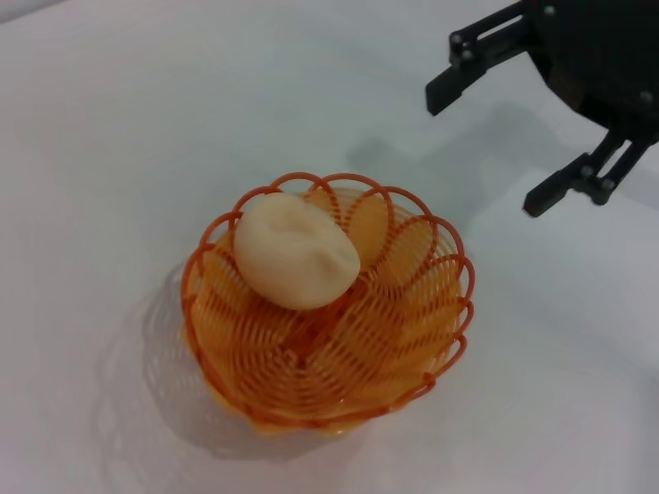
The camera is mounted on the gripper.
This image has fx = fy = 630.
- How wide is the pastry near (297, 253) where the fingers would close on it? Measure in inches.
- 2.6 inches
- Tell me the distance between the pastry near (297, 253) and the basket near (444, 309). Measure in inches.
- 3.6 inches
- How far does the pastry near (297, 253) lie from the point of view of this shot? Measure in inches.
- 12.2 inches
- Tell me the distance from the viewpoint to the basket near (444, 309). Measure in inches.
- 13.5 inches
